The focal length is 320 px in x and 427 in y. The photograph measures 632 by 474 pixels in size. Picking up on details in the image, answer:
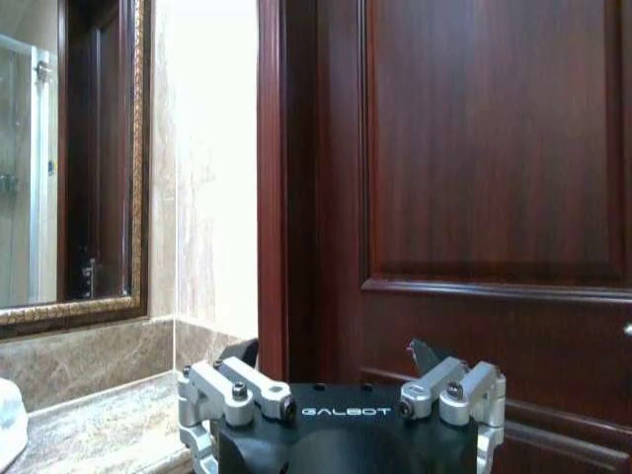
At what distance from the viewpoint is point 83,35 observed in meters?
1.68

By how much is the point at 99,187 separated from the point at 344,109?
4.825ft

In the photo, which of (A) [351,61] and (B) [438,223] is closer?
(B) [438,223]

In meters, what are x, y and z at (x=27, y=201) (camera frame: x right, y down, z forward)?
(-1.761, -0.172, 1.914)

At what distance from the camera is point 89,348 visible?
2.558 ft

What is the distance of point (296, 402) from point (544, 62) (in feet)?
1.88

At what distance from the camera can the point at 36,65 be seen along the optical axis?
1931 millimetres

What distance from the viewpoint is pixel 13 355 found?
26.60 inches

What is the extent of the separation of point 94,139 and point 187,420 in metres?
1.93

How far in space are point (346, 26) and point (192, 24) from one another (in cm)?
52.4

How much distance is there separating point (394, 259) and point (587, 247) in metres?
0.30

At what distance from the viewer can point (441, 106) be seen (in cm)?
59.2

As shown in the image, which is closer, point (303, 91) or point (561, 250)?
point (561, 250)

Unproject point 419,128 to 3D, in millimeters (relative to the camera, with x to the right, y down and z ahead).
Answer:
(194, -162, 618)

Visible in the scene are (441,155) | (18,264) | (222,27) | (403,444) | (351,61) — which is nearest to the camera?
(403,444)

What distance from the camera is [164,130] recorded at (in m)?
0.96

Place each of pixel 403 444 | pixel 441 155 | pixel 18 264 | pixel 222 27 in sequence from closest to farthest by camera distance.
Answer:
pixel 403 444, pixel 441 155, pixel 222 27, pixel 18 264

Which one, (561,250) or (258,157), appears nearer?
(561,250)

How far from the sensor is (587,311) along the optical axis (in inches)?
17.75

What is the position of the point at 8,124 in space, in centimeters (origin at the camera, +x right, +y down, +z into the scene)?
(-185.4, -51.5, 190.1)

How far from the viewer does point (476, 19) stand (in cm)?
55.6

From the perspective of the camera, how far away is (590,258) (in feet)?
1.49

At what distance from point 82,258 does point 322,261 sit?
151.8cm
